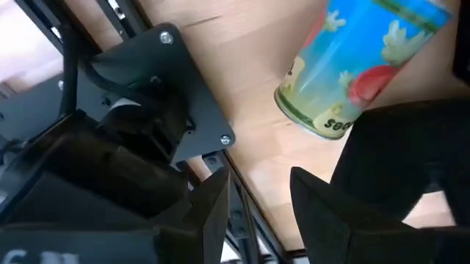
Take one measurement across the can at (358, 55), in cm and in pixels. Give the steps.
Real span ≈ 6.4 cm
Edges: (319, 20), (388, 82)
Span in pixels = √((388 − 319)² + (82 − 20)²) = 93 px
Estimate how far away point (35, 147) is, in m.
0.106
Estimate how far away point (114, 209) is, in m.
0.107
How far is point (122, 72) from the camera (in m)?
0.192
